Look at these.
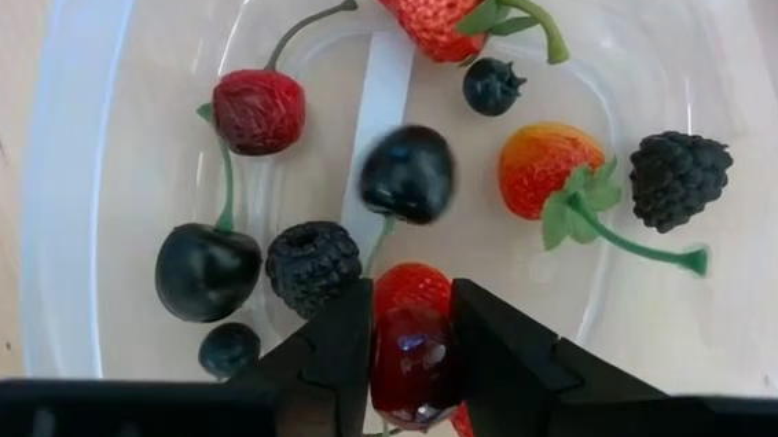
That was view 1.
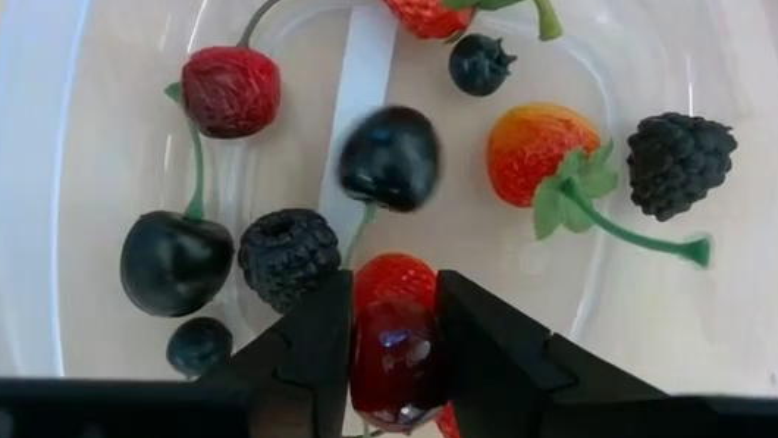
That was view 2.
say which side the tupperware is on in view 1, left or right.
left

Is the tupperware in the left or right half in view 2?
left

